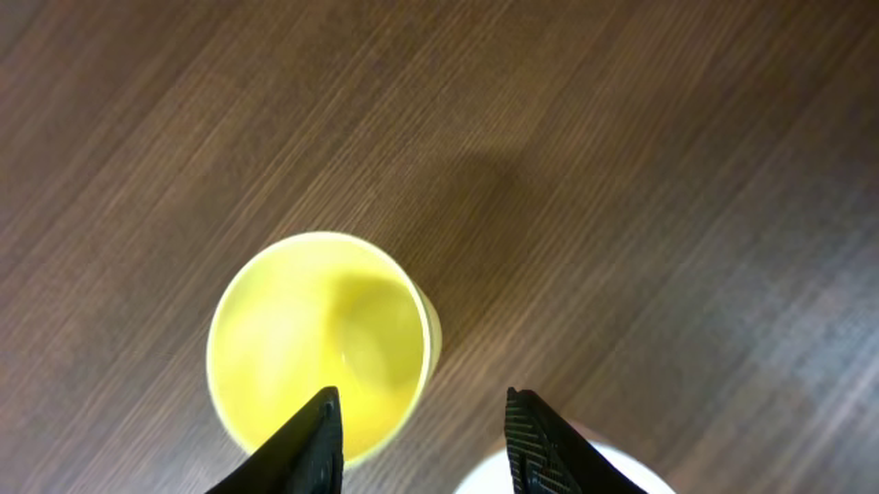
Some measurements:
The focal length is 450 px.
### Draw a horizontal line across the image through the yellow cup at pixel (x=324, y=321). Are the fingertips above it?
No

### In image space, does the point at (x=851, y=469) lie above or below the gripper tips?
Below

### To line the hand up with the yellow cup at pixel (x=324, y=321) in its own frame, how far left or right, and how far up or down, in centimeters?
Left: 5.3 centimeters, down: 5.0 centimeters

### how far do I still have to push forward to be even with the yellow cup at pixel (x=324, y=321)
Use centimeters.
10.6 centimeters

